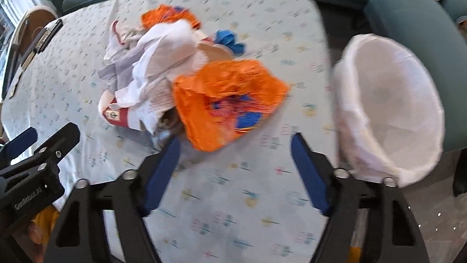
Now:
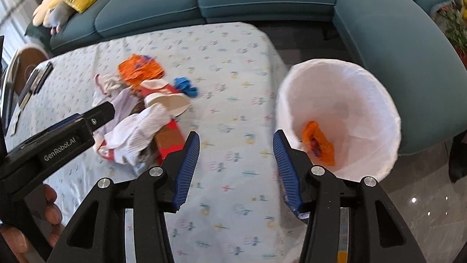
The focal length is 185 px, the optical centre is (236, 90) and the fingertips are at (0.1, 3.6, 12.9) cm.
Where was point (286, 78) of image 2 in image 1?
[348, 47]
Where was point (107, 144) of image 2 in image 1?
[119, 102]
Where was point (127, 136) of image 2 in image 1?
[148, 90]
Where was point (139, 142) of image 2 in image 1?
[165, 98]
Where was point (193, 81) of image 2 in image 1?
[238, 37]
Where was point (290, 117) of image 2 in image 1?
[357, 89]
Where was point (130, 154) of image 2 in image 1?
[150, 116]
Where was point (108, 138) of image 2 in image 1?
[120, 95]
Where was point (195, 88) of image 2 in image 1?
[241, 44]
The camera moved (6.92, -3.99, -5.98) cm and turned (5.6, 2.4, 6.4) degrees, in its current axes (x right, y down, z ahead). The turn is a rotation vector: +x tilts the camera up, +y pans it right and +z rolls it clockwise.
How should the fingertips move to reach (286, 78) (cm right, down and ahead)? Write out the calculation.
In image 1: (348, 47)
Lens distortion: too large to triangulate
Depth ≈ 30.6 cm
Right of the camera ≈ 8.5 cm
Down from the camera ≈ -2.0 cm
From the fingertips = (right, down, depth) - fingertips = (8.5, -2.0, 30.6) - (0.1, 3.6, 12.9) = (8.4, -5.6, 17.7) cm
Is that point where the fingertips would close? no
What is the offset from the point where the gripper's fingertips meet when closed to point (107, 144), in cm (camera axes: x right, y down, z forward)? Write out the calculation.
In image 1: (119, 102)
Lens distortion: too large to triangulate
Depth ≈ 24.9 cm
Right of the camera ≈ -21.9 cm
Down from the camera ≈ 9.1 cm
From the fingertips = (right, down, depth) - fingertips = (-21.9, 9.1, 24.9) - (0.1, 3.6, 12.9) = (-22.0, 5.5, 12.0) cm
Is that point where the fingertips would close? no
